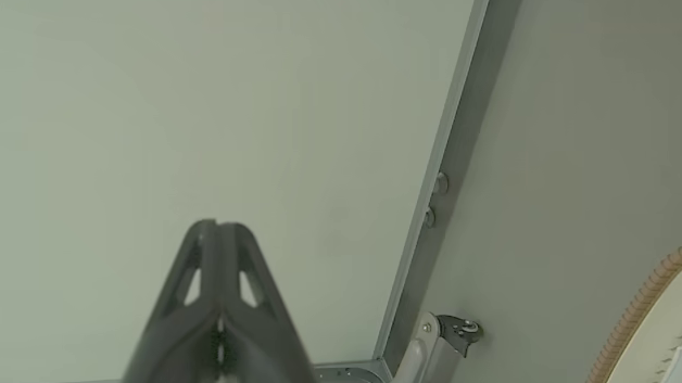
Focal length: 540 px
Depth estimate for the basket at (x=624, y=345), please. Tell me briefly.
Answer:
Around 18.3 inches.
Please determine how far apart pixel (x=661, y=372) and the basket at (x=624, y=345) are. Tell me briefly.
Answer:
About 1.6 inches.
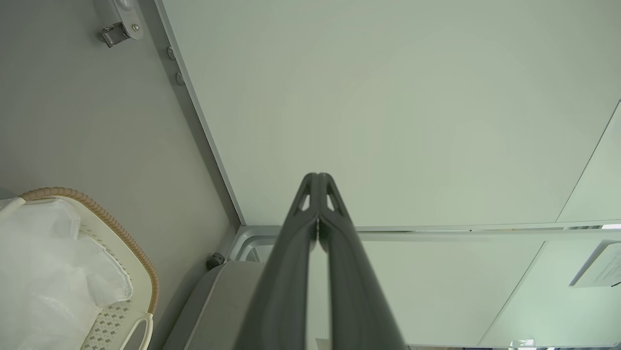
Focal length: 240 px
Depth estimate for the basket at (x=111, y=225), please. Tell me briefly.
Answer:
Around 13.9 inches.
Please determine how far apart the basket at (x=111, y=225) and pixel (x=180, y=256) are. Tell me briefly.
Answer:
About 15.5 inches.
